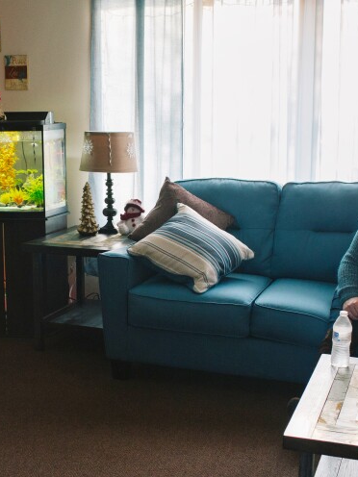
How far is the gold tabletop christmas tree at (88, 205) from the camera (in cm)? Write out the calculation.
Edge pixels: (89, 183), (83, 236)
True span: about 31.2 cm
Span in the image = sqrt((89 - 83)^2 + (236 - 183)^2) = 53 px
Focal length: about 790 px
Depth = focal length * true span / span in the image = 790 * 31.2 / 53 = 465.1 cm
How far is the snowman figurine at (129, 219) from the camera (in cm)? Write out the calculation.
Edge pixels: (140, 200), (122, 234)
True span: about 22.2 cm
Span in the image = sqrt((140 - 122)^2 + (234 - 200)^2) = 38 px
Depth = focal length * true span / span in the image = 790 * 22.2 / 38 = 461.5 cm
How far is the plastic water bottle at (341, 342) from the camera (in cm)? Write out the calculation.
Edge pixels: (343, 310), (340, 368)
True span: about 20.8 cm
Span in the image = sqrt((343 - 340)^2 + (368 - 310)^2) = 58 px
Depth = focal length * true span / span in the image = 790 * 20.8 / 58 = 283.3 cm
